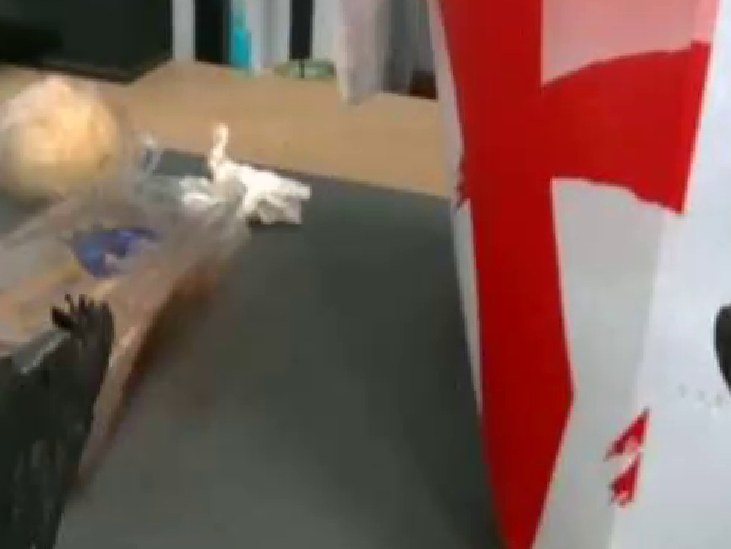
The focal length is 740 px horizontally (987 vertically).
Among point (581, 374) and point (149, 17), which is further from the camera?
point (149, 17)

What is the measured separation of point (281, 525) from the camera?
0.989 ft

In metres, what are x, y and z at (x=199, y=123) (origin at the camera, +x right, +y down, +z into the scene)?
(-0.151, -0.101, 0.673)

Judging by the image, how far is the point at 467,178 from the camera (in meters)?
0.254

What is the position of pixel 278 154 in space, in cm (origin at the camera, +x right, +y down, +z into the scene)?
(-7.5, -7.5, 63.2)

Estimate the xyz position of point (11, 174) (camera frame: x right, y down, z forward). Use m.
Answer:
(-0.231, -0.048, 0.479)

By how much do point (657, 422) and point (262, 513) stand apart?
0.167 meters

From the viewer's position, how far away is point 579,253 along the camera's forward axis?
0.207 metres

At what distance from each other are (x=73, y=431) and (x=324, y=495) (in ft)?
0.724

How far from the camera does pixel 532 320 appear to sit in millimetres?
229

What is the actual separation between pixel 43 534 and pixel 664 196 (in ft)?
0.502

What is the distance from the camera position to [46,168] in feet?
1.560

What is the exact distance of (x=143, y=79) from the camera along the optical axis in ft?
2.465

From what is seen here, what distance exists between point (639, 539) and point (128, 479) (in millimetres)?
207

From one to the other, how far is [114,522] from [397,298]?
0.214m

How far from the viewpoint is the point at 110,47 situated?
75.5cm

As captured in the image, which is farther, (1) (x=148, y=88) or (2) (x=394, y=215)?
(1) (x=148, y=88)

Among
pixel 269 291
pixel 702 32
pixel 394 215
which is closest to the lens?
pixel 702 32

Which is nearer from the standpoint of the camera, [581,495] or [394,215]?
[581,495]

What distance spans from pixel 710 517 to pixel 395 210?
1.228ft

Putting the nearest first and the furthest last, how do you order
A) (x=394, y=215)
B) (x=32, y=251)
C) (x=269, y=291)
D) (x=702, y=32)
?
(x=702, y=32) < (x=32, y=251) < (x=269, y=291) < (x=394, y=215)

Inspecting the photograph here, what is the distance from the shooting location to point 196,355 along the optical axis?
0.386 m

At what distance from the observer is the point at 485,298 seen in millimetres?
253
